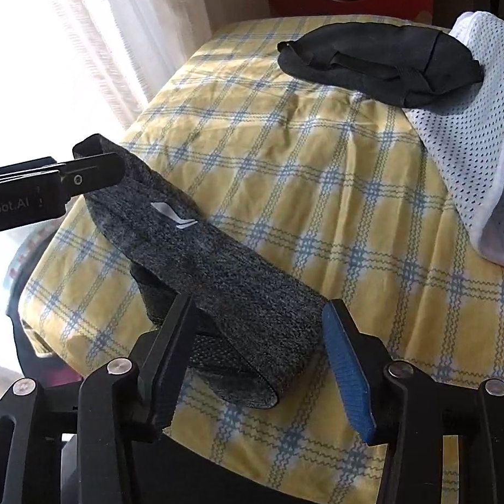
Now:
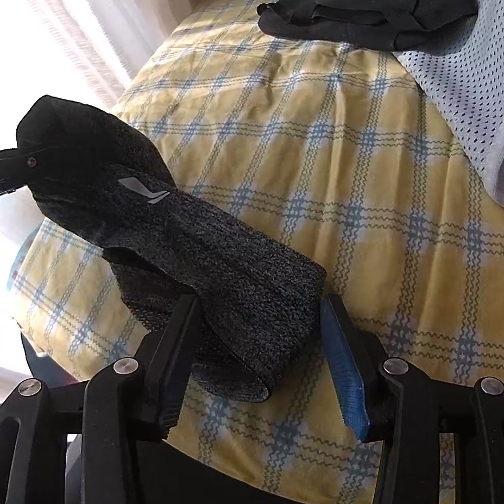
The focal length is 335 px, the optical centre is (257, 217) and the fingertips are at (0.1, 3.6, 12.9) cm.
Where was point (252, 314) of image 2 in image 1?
[262, 329]
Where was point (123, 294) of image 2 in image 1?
[149, 311]
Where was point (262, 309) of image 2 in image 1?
[271, 328]
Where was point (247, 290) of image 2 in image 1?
[258, 312]
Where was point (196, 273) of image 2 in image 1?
[210, 294]
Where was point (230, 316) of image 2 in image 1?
[242, 328]
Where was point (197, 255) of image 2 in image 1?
[213, 279]
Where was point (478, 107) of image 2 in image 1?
[472, 169]
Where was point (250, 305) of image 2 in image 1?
[260, 323]
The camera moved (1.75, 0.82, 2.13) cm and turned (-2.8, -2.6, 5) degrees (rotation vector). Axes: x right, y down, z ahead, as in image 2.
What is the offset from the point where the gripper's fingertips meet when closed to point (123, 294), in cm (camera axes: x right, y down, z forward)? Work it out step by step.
In image 1: (149, 311)
Lens distortion: too large to triangulate
Estimated depth ≈ 13.8 cm
Right of the camera ≈ -6.0 cm
Down from the camera ≈ 3.4 cm
Offset = (right, down, depth) − fingertips = (-6.0, 3.4, 13.8) − (0.1, 3.6, 12.9) = (-6.1, -0.2, 0.9) cm
Is that point where the fingertips would close? no
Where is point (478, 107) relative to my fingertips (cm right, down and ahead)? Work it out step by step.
In image 1: (472, 169)
Lens distortion: too large to triangulate
Estimated depth ≈ 13.1 cm
Right of the camera ≈ 10.8 cm
Down from the camera ≈ -5.4 cm
Offset = (right, down, depth) − fingertips = (10.8, -5.4, 13.1) − (0.1, 3.6, 12.9) = (10.7, -9.0, 0.2) cm
Is that point where the fingertips would close? no
